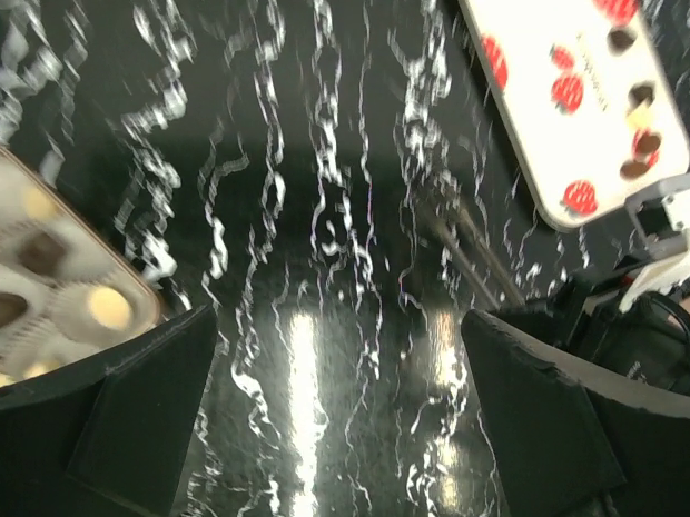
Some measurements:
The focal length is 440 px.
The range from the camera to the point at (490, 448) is 46.5 cm.
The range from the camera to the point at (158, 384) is 10.4 cm.
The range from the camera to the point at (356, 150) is 45.4 cm.
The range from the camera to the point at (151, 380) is 10.1 cm.
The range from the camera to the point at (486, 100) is 50.8 cm.
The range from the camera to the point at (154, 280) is 38.6 cm.
